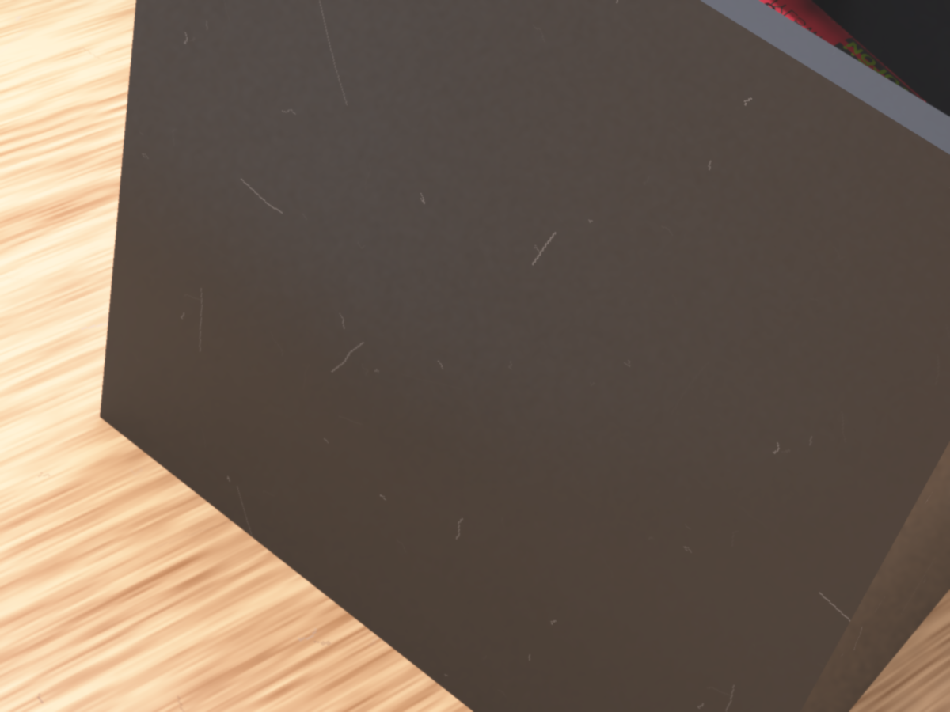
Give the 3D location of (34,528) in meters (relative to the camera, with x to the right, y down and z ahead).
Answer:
(-0.112, 0.044, 0.520)

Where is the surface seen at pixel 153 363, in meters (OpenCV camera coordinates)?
(-0.081, 0.002, 0.519)

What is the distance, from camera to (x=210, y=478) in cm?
53.0

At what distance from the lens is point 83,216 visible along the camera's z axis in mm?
599

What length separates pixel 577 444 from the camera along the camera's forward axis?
0.431 metres

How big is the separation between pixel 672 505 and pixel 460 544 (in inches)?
2.78

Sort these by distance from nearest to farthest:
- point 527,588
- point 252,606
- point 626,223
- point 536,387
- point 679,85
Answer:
point 679,85 → point 626,223 → point 536,387 → point 527,588 → point 252,606

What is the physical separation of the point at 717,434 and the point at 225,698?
0.159 metres

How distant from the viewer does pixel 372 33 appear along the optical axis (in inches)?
16.00

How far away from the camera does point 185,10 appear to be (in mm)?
439

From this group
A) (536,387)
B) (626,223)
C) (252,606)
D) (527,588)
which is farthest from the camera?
(252,606)

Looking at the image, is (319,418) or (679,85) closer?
(679,85)

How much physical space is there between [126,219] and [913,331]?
21.2 cm

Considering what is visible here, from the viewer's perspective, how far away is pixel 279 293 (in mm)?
470

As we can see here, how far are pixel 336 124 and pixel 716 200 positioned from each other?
94 mm

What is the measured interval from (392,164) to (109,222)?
0.198 m

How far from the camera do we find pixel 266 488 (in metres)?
0.515

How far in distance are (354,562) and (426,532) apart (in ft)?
0.108

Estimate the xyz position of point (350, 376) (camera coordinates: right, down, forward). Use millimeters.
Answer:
(-29, 5, 469)

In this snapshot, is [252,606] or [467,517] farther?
[252,606]

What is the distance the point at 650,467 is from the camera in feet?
1.379

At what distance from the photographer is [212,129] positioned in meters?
0.454

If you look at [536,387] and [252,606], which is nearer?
[536,387]
